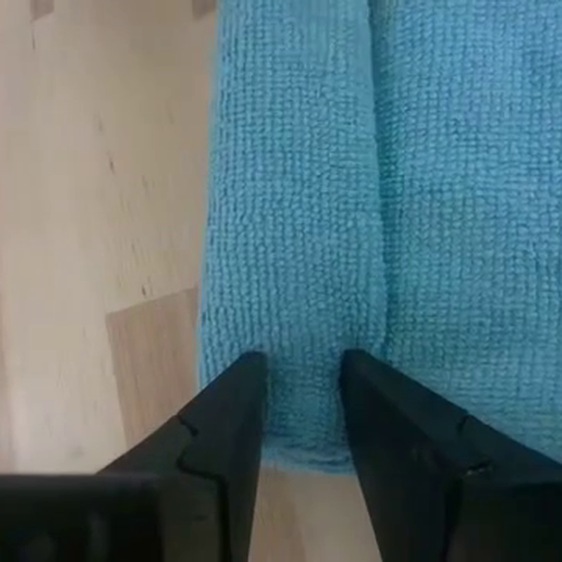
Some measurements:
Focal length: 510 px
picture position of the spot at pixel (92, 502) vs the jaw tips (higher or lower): lower
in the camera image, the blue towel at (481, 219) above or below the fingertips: above
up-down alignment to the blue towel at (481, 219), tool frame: up by 3.0 centimetres
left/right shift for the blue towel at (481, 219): right by 3.8 centimetres
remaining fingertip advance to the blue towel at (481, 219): 1.0 centimetres
